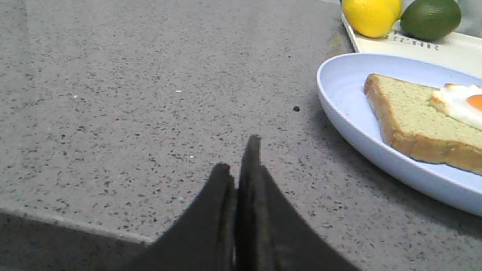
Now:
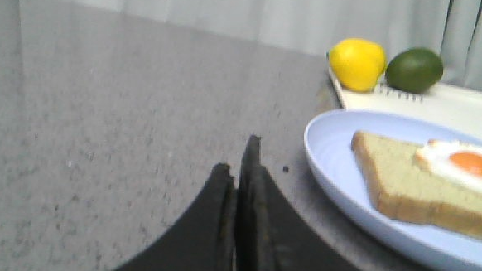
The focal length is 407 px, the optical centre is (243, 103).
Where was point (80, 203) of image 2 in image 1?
[87, 133]
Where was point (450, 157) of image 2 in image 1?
[468, 101]
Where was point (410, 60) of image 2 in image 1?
[427, 6]
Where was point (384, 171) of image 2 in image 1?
[399, 110]
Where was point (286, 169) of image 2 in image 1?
[296, 109]
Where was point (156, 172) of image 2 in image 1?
[164, 108]
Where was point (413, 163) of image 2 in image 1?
[429, 105]
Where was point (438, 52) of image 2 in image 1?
[456, 0]
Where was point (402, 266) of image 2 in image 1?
[414, 201]
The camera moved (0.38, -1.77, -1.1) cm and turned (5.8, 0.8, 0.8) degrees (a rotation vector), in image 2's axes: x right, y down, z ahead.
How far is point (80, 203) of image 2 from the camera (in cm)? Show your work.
Same point in image 1: (87, 133)
Lens distortion: small
With the camera's turn undone = (87, 133) rotated by (-5.8, -0.8, -0.8) degrees = (79, 177)
Disparity in y = 177 - 203 = -26 px
Pixels from centre = 177 - 103 = 74 px
Depth = (focal length * move down - pixels from centre * move ahead) / disparity = (407 * (-1.77) - 74 * (-1.1)) / (-26) = (-720.39 - (-81.4)) / (-26) = -638.99 / (-26) = 24.6 cm
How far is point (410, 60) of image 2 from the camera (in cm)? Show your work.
Same point in image 1: (427, 6)
Lens distortion: small
With the camera's turn undone = (427, 6) rotated by (-5.8, -0.8, -0.8) degrees = (416, 47)
Disparity in y = 47 - 60 = -13 px
Pixels from centre = 47 - 103 = -56 px
Depth = (focal length * move down - pixels from centre * move ahead) / disparity = (407 * (-1.77) - (-56) * (-1.1)) / (-13) = (-720.39 - 61.6) / (-13) = -781.99 / (-13) = 60.2 cm
